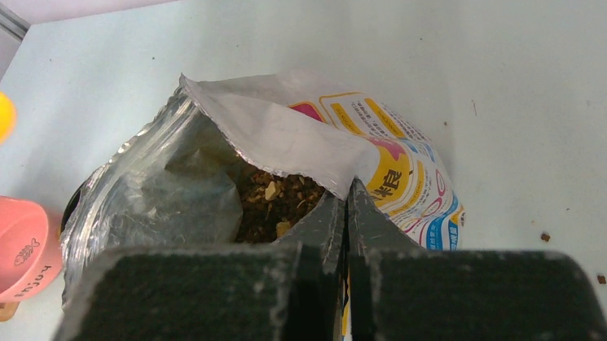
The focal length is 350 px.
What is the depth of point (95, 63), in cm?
64.8
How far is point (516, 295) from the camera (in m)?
0.033
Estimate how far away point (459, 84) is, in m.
0.490
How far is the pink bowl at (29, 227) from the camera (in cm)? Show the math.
Physical span ≈ 11.8 cm
Edge pixels: (30, 202), (30, 295)
Span in pixels = 295 - 202 = 93 px
Distance = focal length * physical span / span in pixels = 350 * 11.8 / 93 = 44.4 cm
